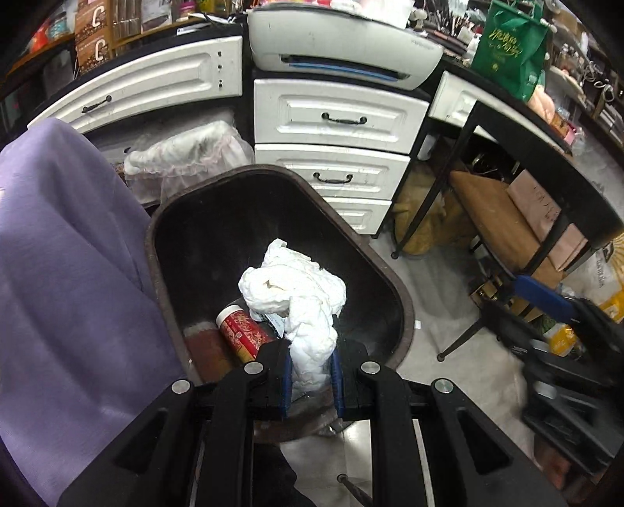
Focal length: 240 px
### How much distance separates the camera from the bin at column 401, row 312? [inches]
Roughly 8.3 in.

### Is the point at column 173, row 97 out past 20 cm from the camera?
Yes.

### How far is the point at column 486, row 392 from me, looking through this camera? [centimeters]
Estimated at 62.5 cm.

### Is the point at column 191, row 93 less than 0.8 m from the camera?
Yes.

